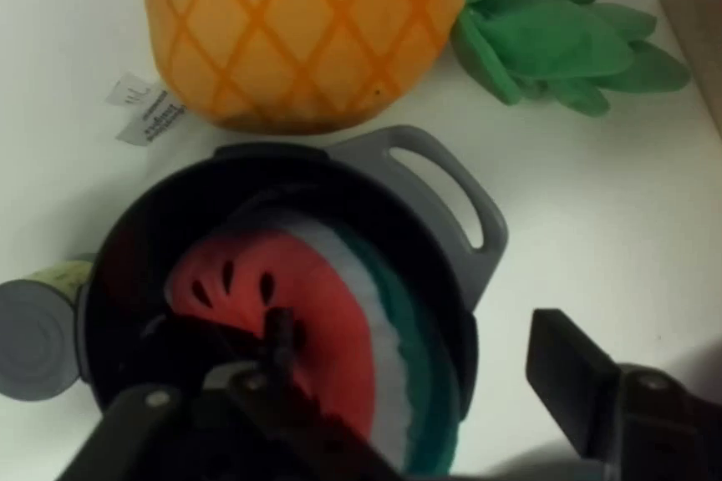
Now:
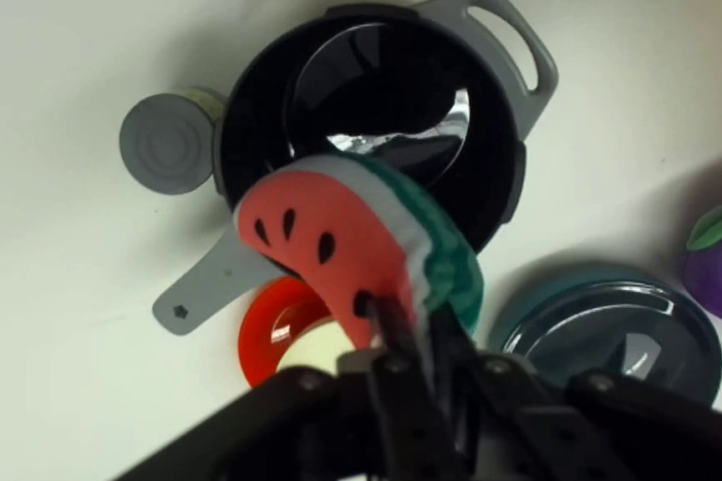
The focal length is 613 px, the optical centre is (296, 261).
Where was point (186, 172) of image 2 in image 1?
[50, 372]
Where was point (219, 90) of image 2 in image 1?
hidden
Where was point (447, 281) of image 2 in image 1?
moved
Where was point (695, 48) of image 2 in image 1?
[684, 208]
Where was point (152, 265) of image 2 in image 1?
[46, 459]
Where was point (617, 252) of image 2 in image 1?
hidden
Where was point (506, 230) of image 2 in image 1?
[473, 421]
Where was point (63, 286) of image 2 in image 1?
out of view
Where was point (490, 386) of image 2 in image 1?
on the gripper
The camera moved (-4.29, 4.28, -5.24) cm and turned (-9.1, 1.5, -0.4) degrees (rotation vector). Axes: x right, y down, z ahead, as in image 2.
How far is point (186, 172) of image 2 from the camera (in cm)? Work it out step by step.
In image 1: (50, 372)
Lens distortion: small
Corrected for the turn = (50, 372) rotated by (9.1, -1.5, 0.4) degrees = (35, 272)
Shift in x = 35 - 186 = -151 px
Pixels from centre = 35 - 296 = -261 px
Depth = (focal length · move right - pixels from centre · move ahead) / shift = (613 · (-4.29) - (-261) · (-5.24)) / (-151) = (-2629.77 - 1367.64) / (-151) = -3997.41 / (-151) = 26.5 cm
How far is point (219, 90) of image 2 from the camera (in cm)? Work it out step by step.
In image 1: hidden, so can't triangulate
Estimated depth ≈ 30.9 cm
